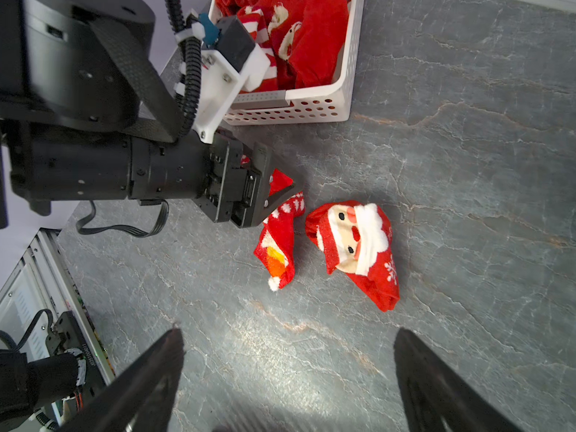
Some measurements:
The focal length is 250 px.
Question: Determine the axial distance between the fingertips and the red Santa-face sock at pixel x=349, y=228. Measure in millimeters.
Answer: 164 mm

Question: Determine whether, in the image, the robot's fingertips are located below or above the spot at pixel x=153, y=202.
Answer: below

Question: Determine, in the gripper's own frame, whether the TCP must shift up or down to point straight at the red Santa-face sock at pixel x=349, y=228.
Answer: down

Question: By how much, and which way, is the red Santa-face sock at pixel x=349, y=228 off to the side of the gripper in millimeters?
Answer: right 66 mm

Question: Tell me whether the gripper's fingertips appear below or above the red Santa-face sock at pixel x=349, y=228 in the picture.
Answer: below

